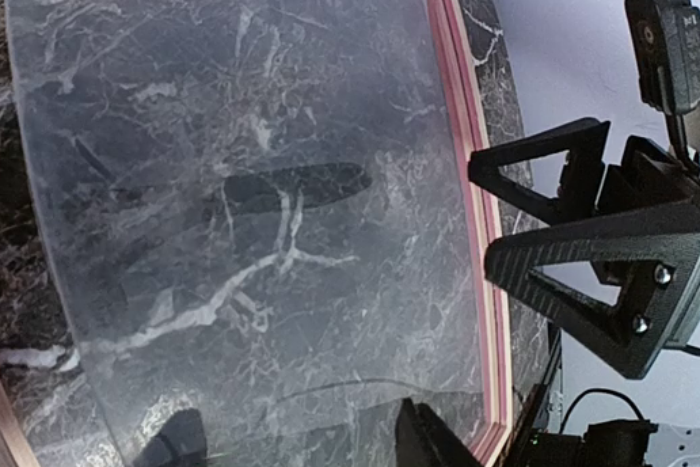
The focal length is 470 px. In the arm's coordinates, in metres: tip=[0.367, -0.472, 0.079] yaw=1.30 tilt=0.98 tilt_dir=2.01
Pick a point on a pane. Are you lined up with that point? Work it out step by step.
Pane: pixel (246, 186)
Spot straight below the gripper: (156, 378)
Gap right in the image ~ 0.037 m
Gap up in the image ~ 0.063 m
Image right, in the arm's axes = (cos(yaw), sin(yaw)) = (cos(1.30), sin(1.30)) = (0.267, 0.964)
Image up, in the arm's axes = (-sin(yaw), cos(yaw)) = (-0.964, 0.267)
Move = gap right * image right + gap up * image up = 0.037 * (0.267, 0.964) + 0.063 * (-0.964, 0.267) = (-0.051, 0.052) m
Target = tip + move = (0.367, -0.472) + (-0.051, 0.052) = (0.316, -0.420) m
Distance to move = sqrt((-0.051)**2 + 0.052**2) = 0.073 m
Lined up (within 0.02 m)? 0.073 >= 0.02, so no
